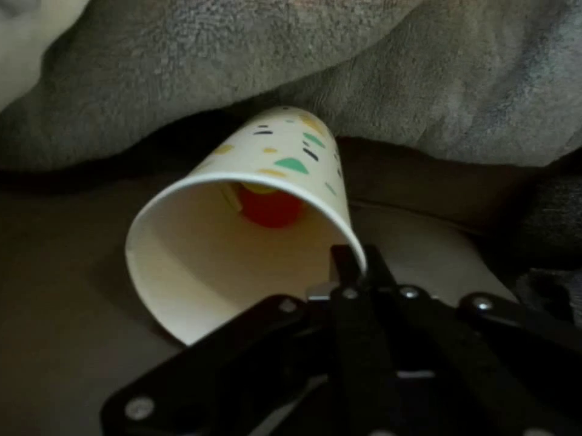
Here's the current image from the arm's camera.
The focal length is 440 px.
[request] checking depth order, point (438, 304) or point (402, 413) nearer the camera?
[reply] point (402, 413)
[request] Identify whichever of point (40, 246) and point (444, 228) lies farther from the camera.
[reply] point (444, 228)
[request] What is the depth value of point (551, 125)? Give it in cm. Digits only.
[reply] 27.1
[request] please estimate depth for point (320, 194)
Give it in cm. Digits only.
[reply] 14.6
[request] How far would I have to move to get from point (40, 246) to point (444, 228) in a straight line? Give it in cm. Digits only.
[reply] 28.7
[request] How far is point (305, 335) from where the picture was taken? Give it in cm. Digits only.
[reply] 12.0
